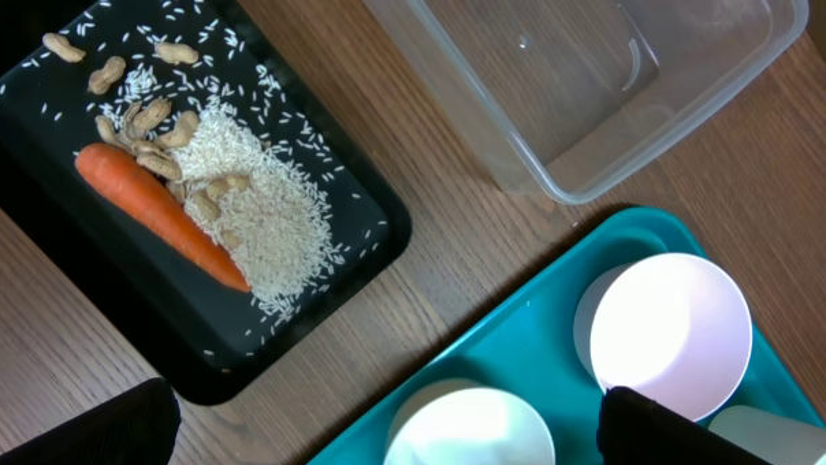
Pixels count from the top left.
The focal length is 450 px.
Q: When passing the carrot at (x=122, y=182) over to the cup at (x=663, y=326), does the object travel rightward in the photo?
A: yes
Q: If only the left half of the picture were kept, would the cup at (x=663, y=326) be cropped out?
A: yes
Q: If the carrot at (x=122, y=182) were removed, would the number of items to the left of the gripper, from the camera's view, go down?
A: yes
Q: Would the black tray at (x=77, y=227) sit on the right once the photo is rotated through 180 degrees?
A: yes
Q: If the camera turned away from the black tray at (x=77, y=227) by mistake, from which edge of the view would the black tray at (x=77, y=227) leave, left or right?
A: left
